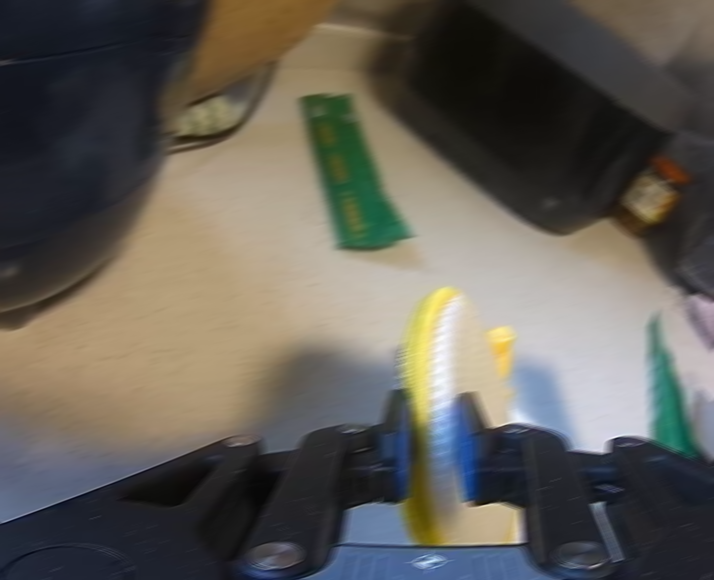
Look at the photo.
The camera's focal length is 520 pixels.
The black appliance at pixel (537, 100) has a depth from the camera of 19.1 in.
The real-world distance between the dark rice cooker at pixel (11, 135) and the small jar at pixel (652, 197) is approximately 28.5 in.
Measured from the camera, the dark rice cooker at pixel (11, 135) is 5.5 in away.
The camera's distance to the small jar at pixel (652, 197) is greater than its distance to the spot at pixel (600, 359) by 8.4 in.
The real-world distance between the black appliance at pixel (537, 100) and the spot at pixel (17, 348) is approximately 19.7 in.
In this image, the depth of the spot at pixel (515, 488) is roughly 3.8 in.
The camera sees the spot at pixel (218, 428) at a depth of 9.7 in.
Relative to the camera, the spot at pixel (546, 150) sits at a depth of 19.9 in.
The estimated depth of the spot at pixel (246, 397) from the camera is 10.5 in.
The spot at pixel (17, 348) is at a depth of 8.8 in.
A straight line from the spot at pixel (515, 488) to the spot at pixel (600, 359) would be 14.6 in long.
